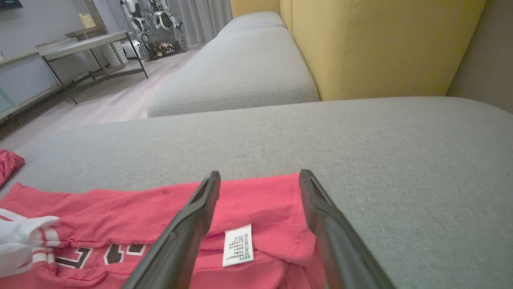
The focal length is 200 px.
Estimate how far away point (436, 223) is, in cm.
18.1
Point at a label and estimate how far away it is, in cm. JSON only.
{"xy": [238, 245], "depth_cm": 16.4}
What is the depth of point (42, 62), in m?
1.776
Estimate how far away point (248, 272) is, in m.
0.151
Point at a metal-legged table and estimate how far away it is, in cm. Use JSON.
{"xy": [80, 44], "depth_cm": 162.5}
